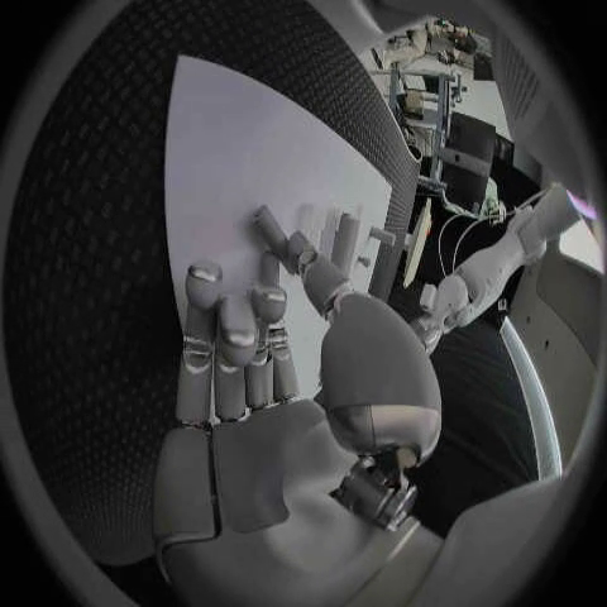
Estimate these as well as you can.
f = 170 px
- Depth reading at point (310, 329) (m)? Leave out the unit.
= 0.244
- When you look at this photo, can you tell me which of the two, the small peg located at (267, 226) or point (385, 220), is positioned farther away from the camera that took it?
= point (385, 220)
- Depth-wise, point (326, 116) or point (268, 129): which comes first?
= point (268, 129)
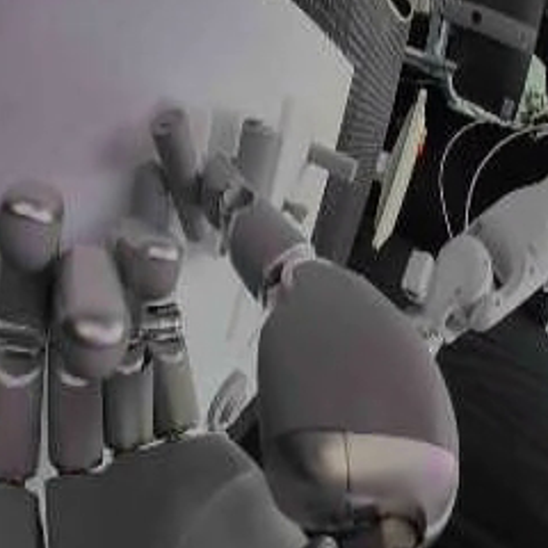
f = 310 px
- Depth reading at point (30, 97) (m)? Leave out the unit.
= 0.071
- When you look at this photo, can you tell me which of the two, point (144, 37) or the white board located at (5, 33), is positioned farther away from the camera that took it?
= point (144, 37)
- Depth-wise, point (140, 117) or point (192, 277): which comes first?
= point (140, 117)
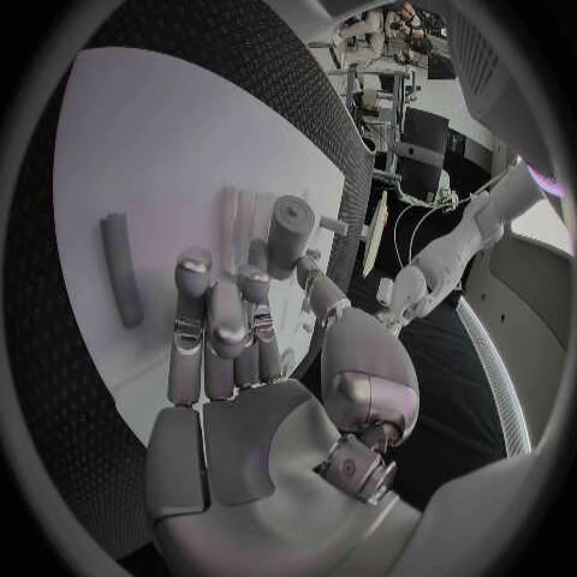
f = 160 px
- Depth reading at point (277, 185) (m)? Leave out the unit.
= 0.154
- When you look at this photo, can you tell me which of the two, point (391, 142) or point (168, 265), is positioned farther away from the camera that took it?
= point (391, 142)
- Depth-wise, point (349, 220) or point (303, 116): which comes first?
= point (303, 116)
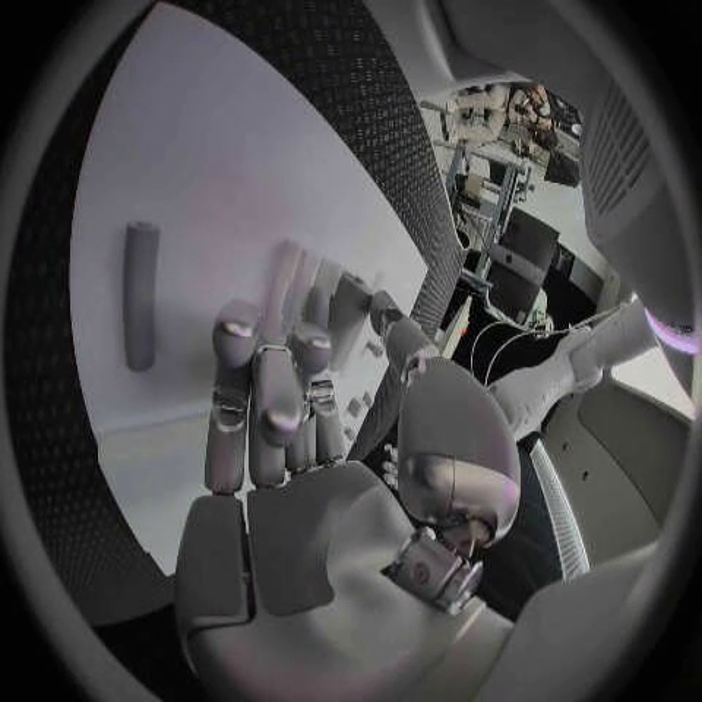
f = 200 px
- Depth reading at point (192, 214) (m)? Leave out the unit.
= 0.066
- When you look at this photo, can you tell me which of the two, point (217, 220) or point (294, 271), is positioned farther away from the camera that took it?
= point (294, 271)
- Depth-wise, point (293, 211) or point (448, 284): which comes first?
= point (293, 211)
